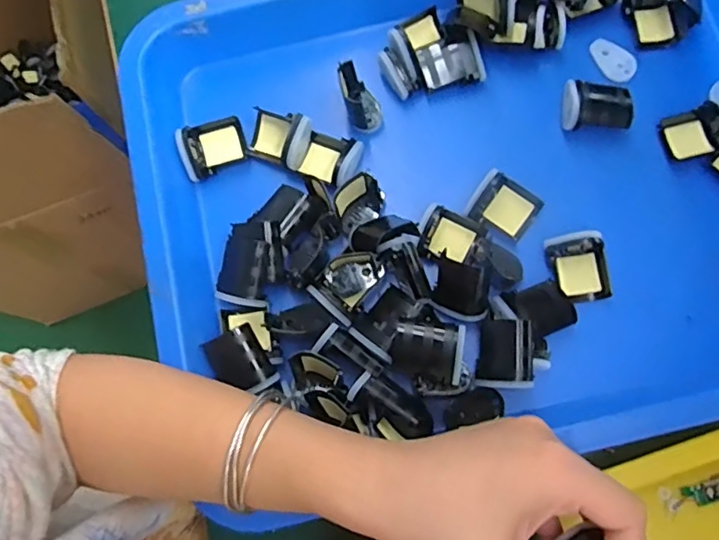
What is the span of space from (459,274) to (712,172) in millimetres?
190

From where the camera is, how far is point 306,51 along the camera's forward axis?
42.1cm

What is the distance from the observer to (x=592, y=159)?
380mm

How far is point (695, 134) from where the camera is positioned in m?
0.37

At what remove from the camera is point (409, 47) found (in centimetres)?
39.0

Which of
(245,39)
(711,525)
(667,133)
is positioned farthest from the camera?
(245,39)

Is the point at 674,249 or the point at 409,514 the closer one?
the point at 409,514

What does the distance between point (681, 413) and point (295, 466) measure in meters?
0.22

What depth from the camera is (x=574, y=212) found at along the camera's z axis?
37.7cm

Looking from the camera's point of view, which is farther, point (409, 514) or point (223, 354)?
point (223, 354)

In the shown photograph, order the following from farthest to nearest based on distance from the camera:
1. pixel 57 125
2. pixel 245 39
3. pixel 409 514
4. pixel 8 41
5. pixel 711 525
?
pixel 8 41 → pixel 57 125 → pixel 245 39 → pixel 711 525 → pixel 409 514

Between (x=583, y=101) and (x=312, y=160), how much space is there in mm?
185

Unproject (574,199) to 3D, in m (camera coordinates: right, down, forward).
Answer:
(0.148, -0.048, 0.378)

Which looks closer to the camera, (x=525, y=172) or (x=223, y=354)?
(x=223, y=354)

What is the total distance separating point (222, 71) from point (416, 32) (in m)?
0.14

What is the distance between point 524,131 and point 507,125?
1.3cm

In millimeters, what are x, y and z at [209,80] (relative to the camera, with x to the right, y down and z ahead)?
(-105, -135, 418)

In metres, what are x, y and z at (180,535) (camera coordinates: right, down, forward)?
(-0.117, 0.177, 0.380)

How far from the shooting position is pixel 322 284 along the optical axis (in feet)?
1.18

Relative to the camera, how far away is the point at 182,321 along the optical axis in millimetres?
349

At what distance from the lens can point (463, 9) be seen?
395 mm

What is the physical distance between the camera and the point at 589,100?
366mm

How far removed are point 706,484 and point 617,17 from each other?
318 mm
